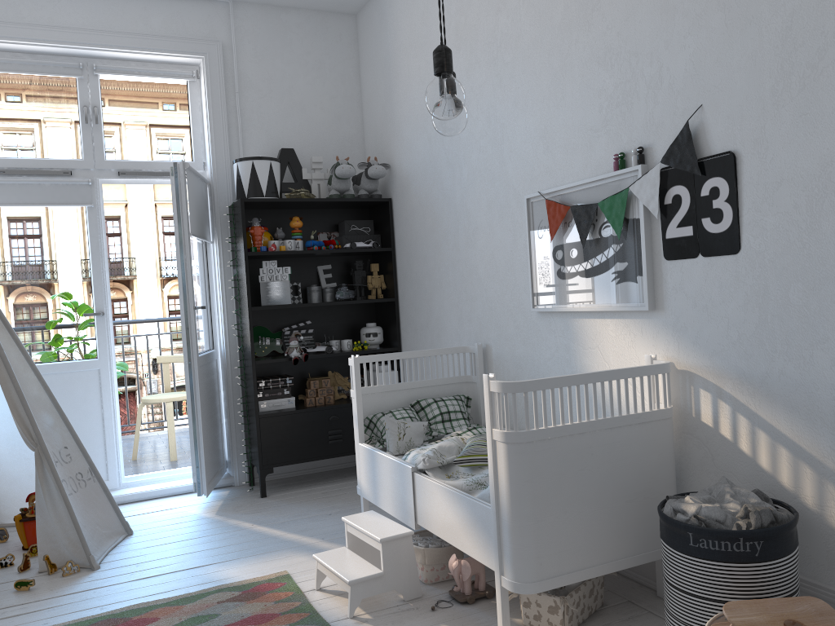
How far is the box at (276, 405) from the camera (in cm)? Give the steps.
Opposite edges: (258, 406), (295, 402)
Physical size ≈ 21.5 cm
Apparent size = sqrt((295 - 258)^2 + (406 - 402)^2) = 37 px
Focal length ≈ 720 px
Depth = focal length * physical size / apparent size = 720 * 21.5 / 37 = 418.4 cm
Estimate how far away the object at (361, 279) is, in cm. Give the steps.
Opposite edges: (360, 259), (358, 299)
Physical size ≈ 24.8 cm
Apparent size = sqrt((360 - 358)^2 + (299 - 259)^2) = 40 px
Depth = focal length * physical size / apparent size = 720 * 24.8 / 40 = 446.4 cm
